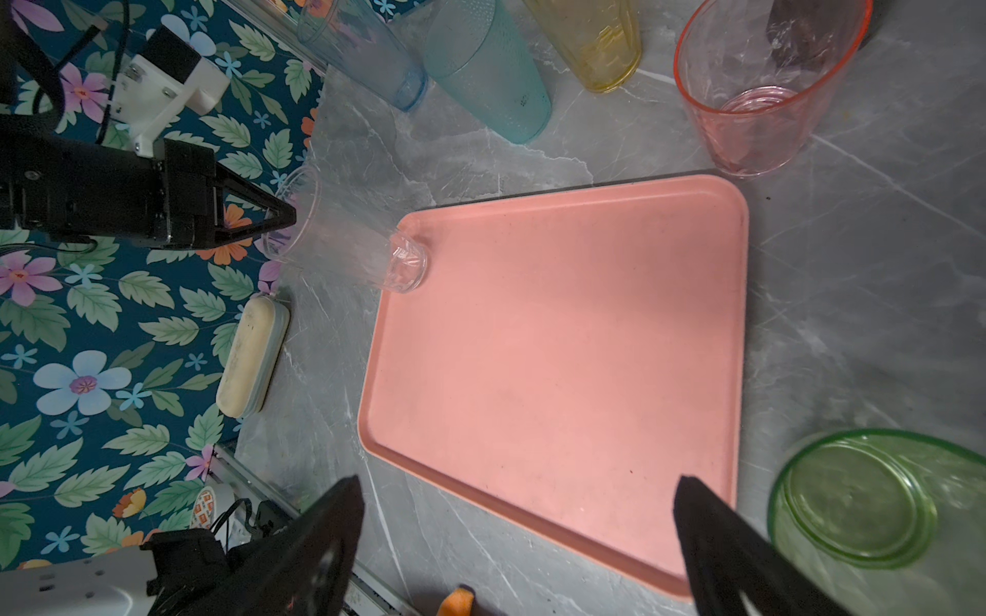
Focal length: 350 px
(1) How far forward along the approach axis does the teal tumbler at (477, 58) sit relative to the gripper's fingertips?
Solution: roughly 251 mm
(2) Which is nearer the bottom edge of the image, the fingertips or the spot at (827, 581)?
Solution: the spot at (827, 581)
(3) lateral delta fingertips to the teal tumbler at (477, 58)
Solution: 26 mm left
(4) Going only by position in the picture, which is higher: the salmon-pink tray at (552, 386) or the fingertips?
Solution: the salmon-pink tray at (552, 386)
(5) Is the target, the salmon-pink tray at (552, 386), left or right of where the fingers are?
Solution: right
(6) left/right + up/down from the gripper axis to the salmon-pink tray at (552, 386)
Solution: 37 mm right / 108 mm down
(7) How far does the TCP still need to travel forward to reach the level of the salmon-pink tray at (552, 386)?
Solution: roughly 175 mm
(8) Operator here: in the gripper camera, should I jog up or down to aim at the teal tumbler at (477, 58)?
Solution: up
